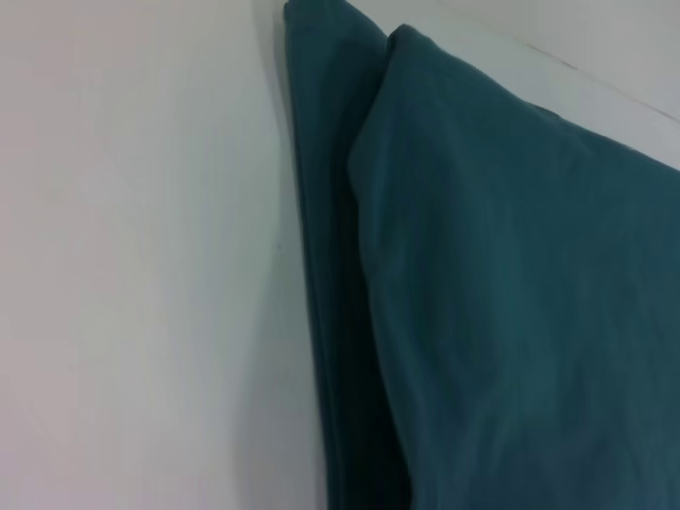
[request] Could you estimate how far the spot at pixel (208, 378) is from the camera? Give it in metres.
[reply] Somewhere near 0.191 metres.
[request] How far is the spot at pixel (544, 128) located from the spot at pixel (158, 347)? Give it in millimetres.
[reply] It comes to 244 millimetres.
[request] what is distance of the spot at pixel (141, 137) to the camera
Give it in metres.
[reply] It's roughly 0.215 metres from the lens.
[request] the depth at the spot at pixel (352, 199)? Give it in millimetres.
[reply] Maybe 248 millimetres.
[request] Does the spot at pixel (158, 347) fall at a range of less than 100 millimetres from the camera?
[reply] Nope
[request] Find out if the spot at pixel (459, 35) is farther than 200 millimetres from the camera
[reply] Yep
